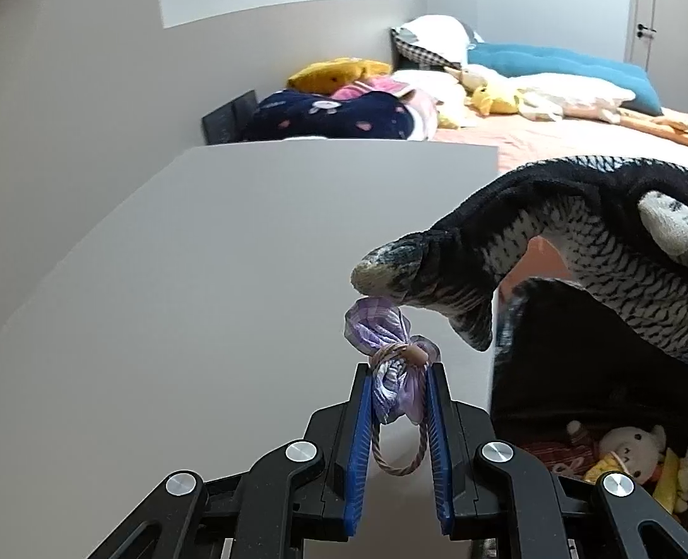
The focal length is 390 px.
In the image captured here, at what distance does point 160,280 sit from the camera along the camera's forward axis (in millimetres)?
323

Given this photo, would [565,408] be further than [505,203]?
Yes

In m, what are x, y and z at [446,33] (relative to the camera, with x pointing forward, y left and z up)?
(1.609, -0.462, 1.229)

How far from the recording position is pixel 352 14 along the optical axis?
1.12m

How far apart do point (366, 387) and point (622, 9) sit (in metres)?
3.23

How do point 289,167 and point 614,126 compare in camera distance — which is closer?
point 289,167

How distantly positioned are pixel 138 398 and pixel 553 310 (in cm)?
35.5

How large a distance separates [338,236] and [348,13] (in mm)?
1128

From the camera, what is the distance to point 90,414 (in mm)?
221

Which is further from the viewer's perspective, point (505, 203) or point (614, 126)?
point (614, 126)

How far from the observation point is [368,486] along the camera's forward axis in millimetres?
170

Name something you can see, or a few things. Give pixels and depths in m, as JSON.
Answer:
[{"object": "black trash bag", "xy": [640, 369], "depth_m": 0.332}]

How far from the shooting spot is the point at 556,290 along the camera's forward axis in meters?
0.33

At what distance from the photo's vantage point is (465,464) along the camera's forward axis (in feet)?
0.24

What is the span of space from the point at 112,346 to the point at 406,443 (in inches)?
9.23

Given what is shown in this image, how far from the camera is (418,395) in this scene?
108 millimetres

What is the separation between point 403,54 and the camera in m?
1.67

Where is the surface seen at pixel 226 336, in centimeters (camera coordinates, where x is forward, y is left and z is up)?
(26.1, 8.3, -3.9)
